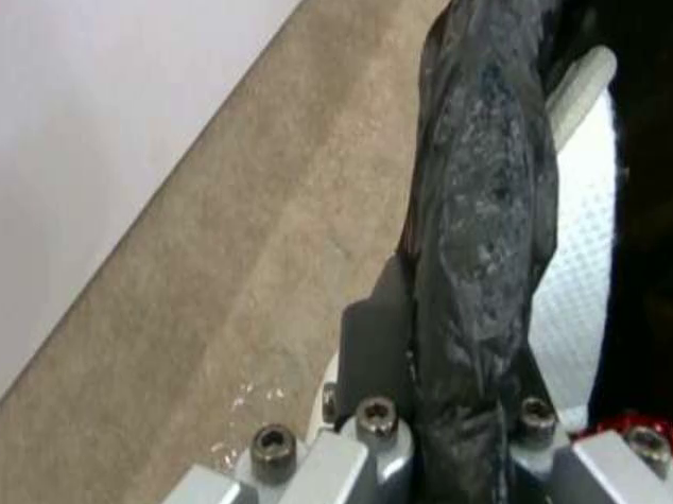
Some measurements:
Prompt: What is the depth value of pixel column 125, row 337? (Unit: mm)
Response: About 579 millimetres

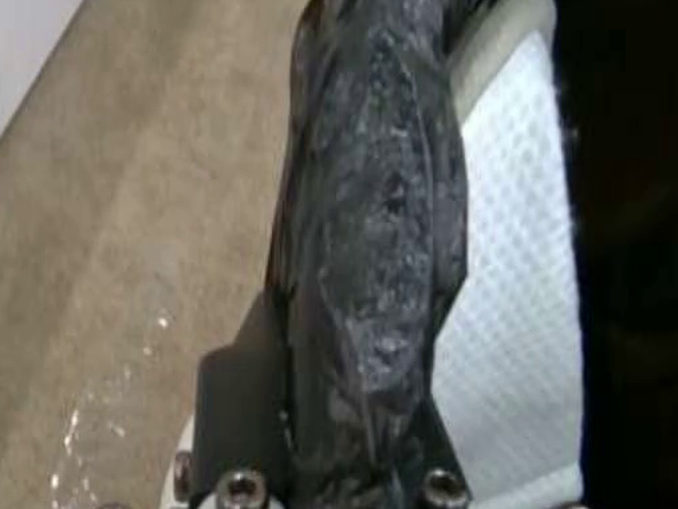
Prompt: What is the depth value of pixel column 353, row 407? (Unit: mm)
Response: About 95 millimetres

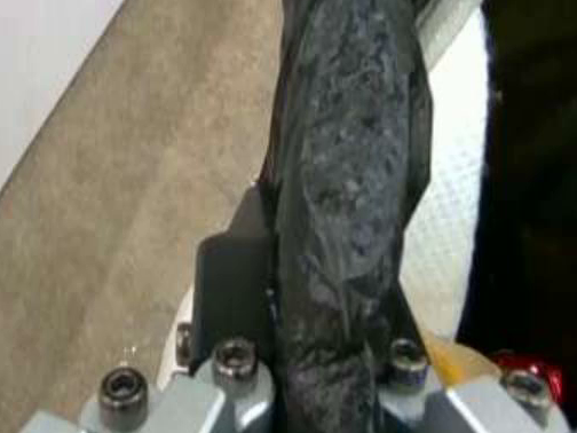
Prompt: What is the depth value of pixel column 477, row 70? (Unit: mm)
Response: About 179 millimetres

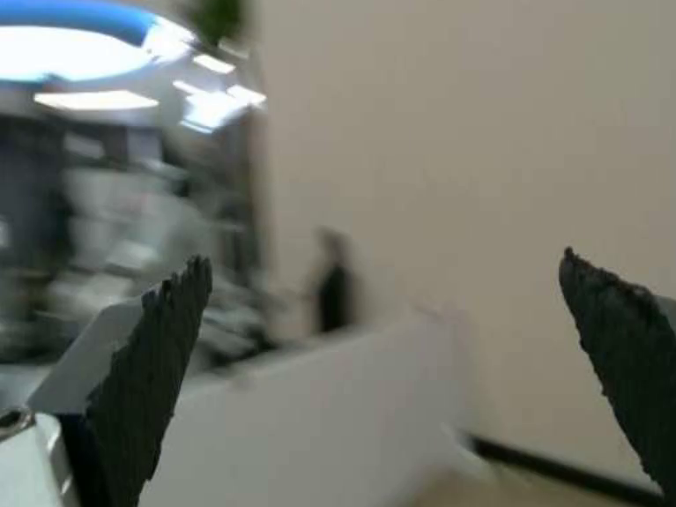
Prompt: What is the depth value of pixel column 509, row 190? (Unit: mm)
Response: About 1324 millimetres

